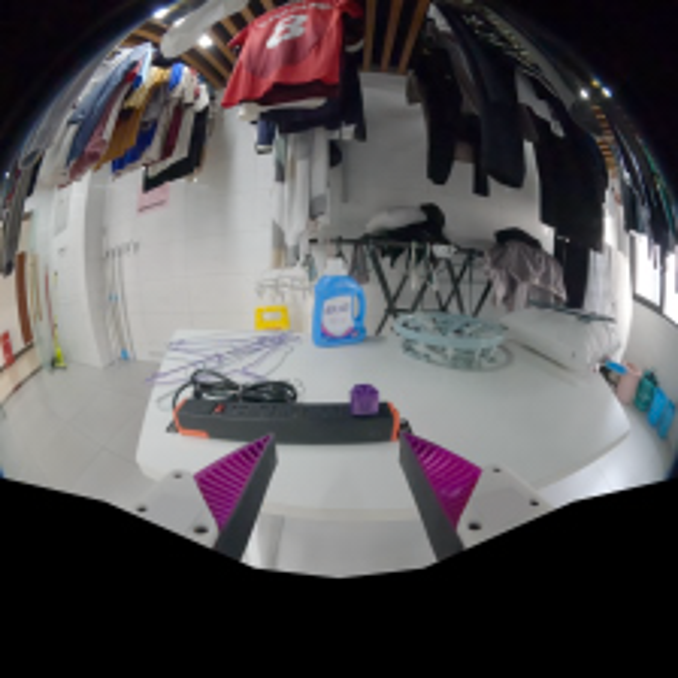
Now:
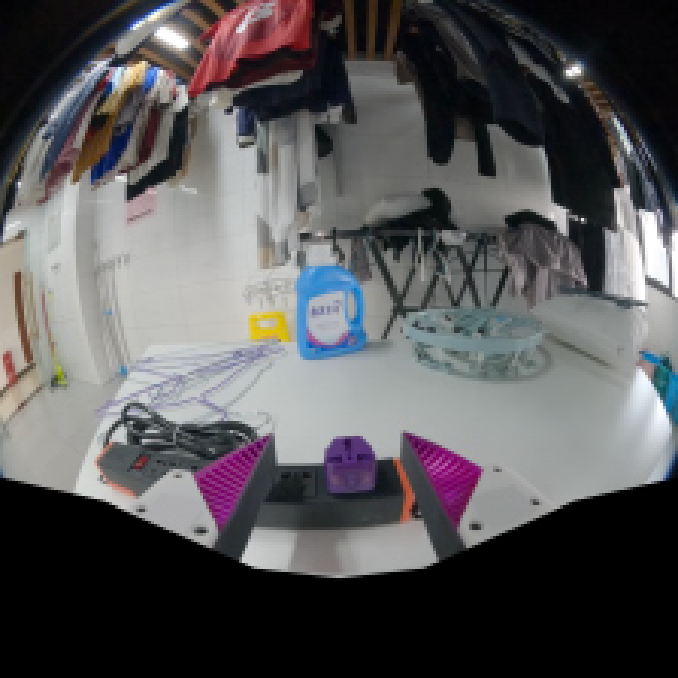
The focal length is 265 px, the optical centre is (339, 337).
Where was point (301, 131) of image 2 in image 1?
[316, 147]
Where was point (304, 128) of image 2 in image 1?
[319, 144]
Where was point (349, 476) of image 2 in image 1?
[366, 403]
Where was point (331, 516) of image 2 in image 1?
[353, 431]
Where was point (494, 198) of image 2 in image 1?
[487, 214]
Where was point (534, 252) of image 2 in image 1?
[516, 268]
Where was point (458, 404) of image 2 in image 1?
[432, 382]
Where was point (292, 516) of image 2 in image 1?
[330, 432]
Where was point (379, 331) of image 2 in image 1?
[374, 327]
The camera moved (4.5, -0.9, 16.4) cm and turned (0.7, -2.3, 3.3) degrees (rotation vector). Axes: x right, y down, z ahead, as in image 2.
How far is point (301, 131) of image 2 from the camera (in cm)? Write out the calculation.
Same point in image 1: (316, 147)
Lens distortion: too large to triangulate
Estimated depth ≈ 82.5 cm
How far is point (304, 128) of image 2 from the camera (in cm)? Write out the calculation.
Same point in image 1: (319, 144)
Lens distortion: too large to triangulate
Estimated depth ≈ 81.9 cm
